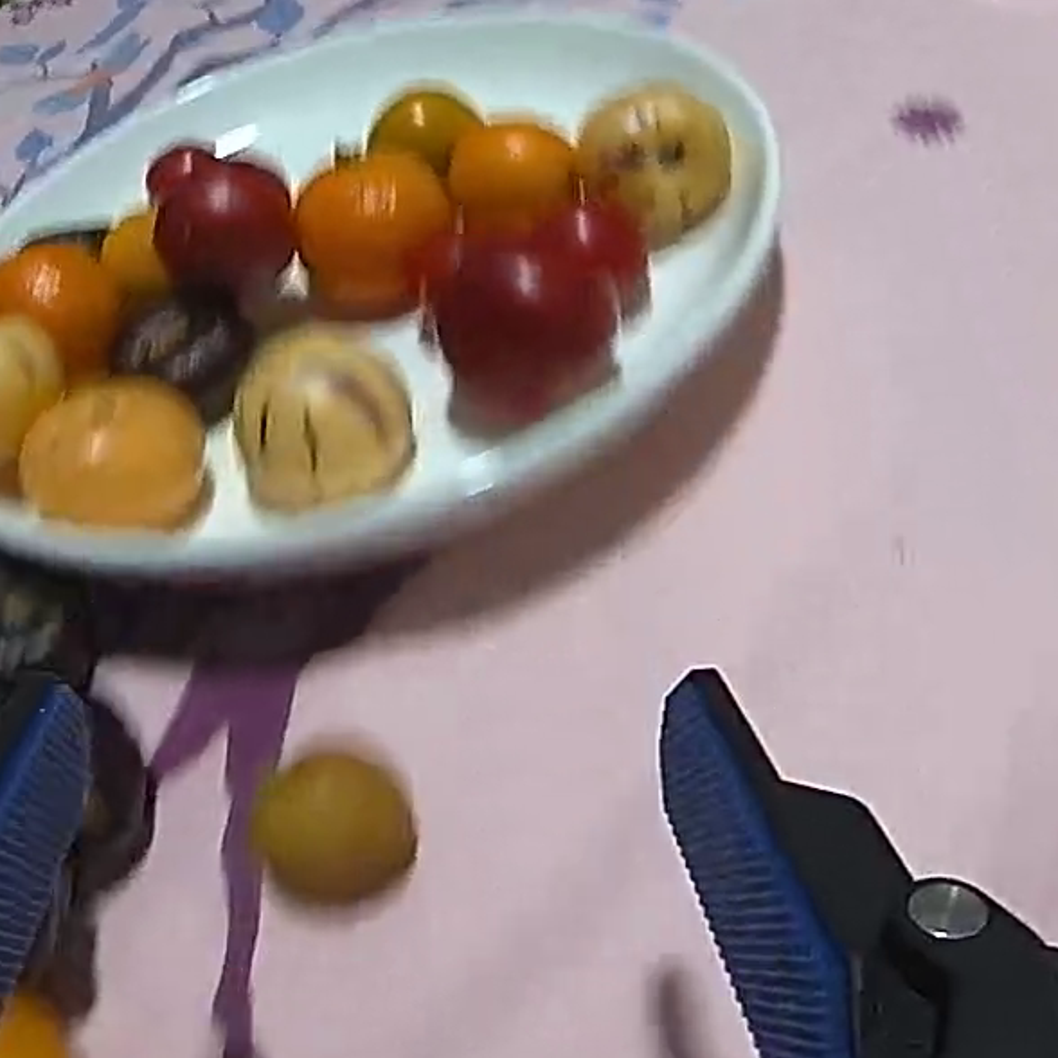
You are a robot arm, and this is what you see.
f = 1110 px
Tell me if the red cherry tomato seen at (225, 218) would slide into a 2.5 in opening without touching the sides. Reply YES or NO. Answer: YES
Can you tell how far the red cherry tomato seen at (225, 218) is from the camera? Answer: About 10.9 in
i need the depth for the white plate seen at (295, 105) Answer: About 15.7 in
